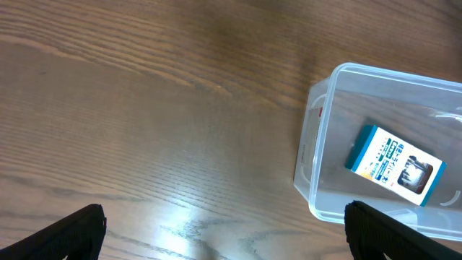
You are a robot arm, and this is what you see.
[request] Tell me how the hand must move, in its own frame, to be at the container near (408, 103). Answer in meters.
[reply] 0.285 m right; 0.055 m down; 0.287 m forward
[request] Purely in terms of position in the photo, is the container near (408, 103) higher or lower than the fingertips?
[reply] higher
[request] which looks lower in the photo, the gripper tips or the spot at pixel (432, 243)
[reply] the spot at pixel (432, 243)
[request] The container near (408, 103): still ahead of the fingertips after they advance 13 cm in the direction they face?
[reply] yes
